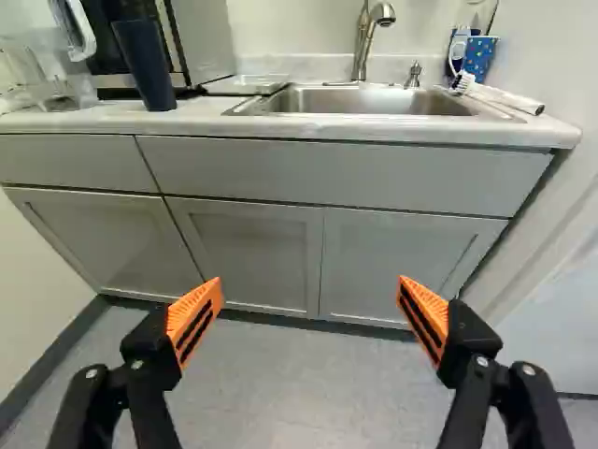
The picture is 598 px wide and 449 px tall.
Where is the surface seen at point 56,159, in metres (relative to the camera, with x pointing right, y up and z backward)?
(-0.670, 0.200, -0.577)

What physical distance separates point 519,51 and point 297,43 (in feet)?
2.31

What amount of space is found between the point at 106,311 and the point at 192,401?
0.61 metres

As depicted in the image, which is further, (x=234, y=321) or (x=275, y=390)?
(x=234, y=321)

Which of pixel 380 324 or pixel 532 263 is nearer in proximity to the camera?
pixel 532 263

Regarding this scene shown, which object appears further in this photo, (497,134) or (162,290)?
(162,290)

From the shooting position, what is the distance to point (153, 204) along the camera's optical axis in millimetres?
640

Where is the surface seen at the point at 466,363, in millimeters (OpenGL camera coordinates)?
(77, -62, -106)

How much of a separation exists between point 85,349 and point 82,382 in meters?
1.15

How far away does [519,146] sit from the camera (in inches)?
16.68

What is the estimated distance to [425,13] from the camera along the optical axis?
0.74 m

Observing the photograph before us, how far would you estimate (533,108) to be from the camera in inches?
18.25

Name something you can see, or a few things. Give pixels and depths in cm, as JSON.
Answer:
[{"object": "white desk", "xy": [326, 129], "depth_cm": 44.8}, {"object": "steel sink", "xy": [374, 104], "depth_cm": 78.9}]

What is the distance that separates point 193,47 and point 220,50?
0.17 meters

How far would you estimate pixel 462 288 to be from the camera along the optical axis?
70.6 centimetres

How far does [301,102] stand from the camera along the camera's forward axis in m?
0.81

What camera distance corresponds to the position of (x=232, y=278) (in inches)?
32.32

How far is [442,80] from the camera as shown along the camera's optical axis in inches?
32.57
